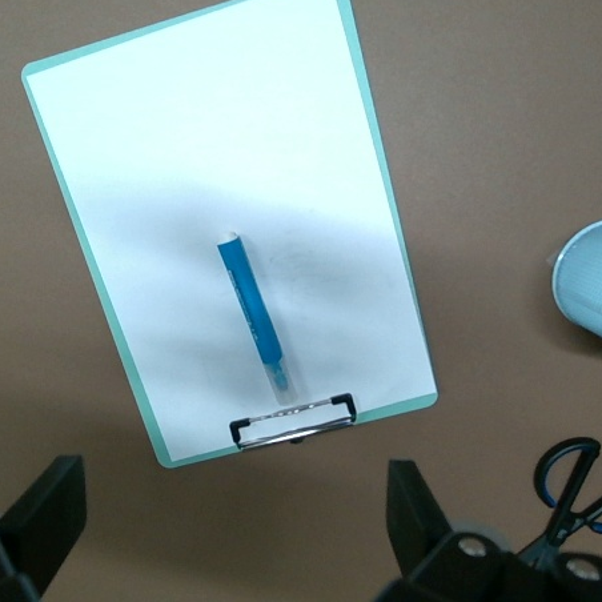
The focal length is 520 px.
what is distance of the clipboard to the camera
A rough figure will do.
35 cm.
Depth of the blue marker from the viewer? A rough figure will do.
35 cm.
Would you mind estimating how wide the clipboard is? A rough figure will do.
22 cm.
